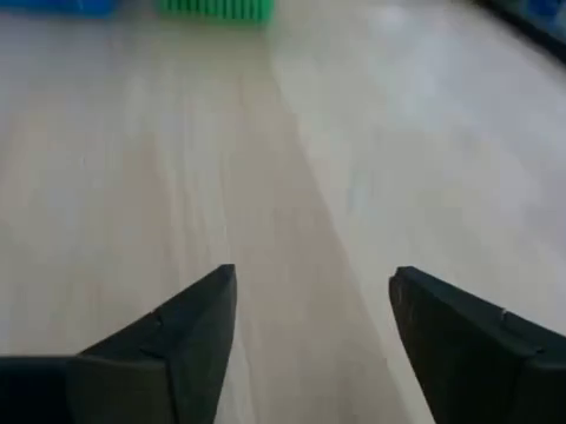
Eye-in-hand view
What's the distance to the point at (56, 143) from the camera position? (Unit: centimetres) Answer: 17.6 centimetres.
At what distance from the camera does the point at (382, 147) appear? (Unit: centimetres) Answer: 22.2 centimetres.
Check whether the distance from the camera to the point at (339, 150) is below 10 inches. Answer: Yes.
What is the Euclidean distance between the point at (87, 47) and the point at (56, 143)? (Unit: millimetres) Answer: 98 millimetres.
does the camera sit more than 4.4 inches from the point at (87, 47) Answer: Yes.
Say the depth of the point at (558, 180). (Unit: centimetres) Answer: 23.1 centimetres.
